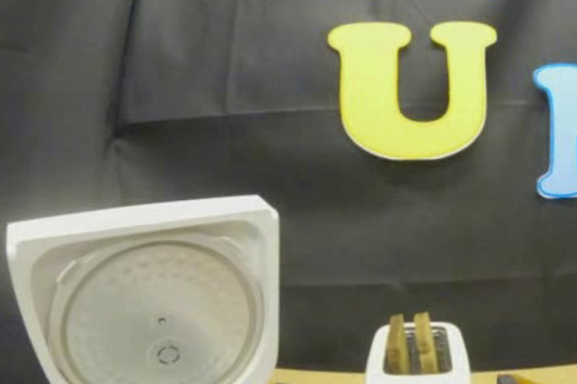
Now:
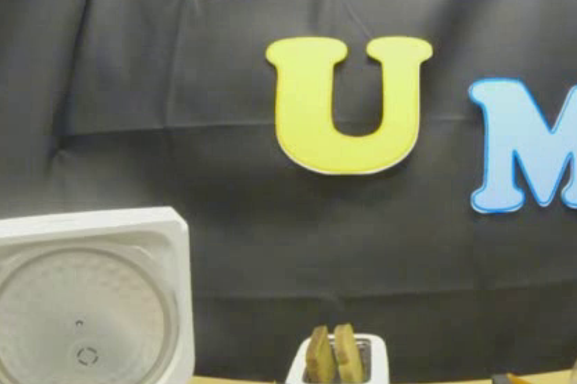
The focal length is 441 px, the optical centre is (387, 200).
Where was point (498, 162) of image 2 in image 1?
[564, 147]
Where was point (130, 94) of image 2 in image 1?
[188, 83]
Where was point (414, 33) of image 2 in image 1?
[477, 19]
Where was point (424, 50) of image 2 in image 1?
[488, 35]
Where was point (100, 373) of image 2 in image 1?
[180, 372]
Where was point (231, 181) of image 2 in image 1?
[296, 168]
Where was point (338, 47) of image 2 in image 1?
[401, 32]
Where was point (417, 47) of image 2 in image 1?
[481, 32]
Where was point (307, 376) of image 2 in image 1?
[388, 366]
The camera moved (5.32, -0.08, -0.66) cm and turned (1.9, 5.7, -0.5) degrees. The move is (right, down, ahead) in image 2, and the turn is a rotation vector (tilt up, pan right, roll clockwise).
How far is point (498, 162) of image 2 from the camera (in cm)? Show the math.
Same point in image 1: (564, 147)
Lens distortion: too large to triangulate
Estimated depth ≈ 94.9 cm
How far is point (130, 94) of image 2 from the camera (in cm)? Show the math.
Same point in image 1: (188, 83)
Lens distortion: too large to triangulate
Estimated depth ≈ 87.9 cm
